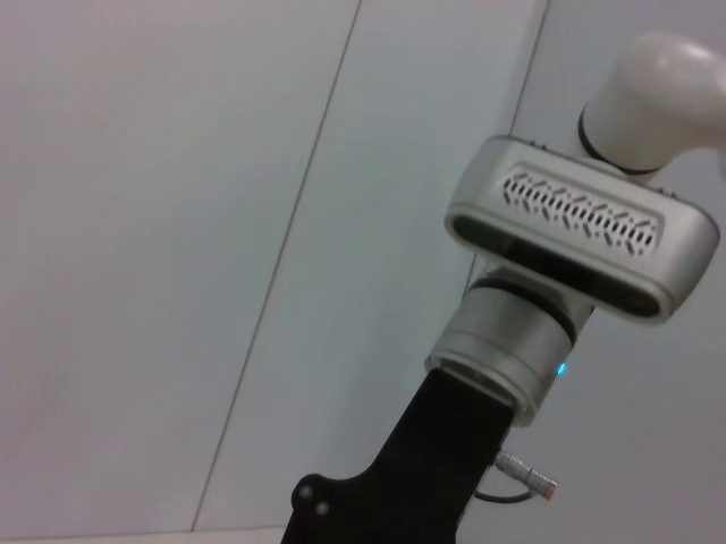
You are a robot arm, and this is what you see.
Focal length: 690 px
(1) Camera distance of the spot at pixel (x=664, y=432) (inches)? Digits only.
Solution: 32.2
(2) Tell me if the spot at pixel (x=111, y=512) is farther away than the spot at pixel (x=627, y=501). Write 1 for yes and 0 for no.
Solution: 0
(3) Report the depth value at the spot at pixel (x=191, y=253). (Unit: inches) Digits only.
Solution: 23.0
